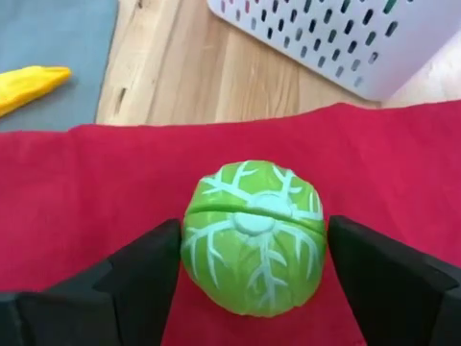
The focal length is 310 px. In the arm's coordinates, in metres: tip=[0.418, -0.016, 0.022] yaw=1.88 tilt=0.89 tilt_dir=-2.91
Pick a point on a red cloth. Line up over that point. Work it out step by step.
Red cloth: pixel (45, 197)
Going straight down, the gripper lands at: (253, 230)
Gap right in the image: about -0.081 m
Gap up in the image: about 0.015 m
Image right, in the arm's axes = (cos(yaw), sin(yaw)) = (cos(1.88), sin(1.88)) = (-0.304, 0.953)
Image up, in the arm's axes = (-sin(yaw), cos(yaw)) = (-0.953, -0.304)
Move = gap right * image right + gap up * image up = -0.081 * (-0.304, 0.953) + 0.015 * (-0.953, -0.304) = (0.010, -0.082) m
Target = tip + move = (0.418, -0.016) + (0.010, -0.082) = (0.428, -0.098) m
Distance to move = sqrt(0.010^2 + (-0.082)^2) = 0.083 m
Lined up already (within 0.02 m)? 0.083 >= 0.02, so no
